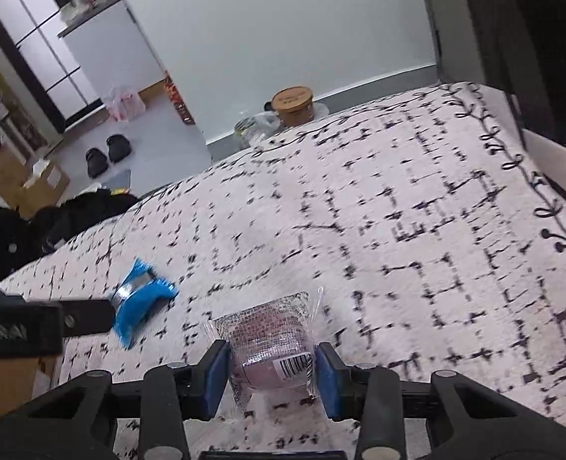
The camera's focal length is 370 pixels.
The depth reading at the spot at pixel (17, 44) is 2.163 metres.
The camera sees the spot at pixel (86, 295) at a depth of 0.318 metres.
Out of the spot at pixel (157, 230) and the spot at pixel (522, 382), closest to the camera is the spot at pixel (522, 382).
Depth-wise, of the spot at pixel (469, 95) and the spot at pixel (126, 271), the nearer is the spot at pixel (469, 95).
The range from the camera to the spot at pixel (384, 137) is 0.282 metres.
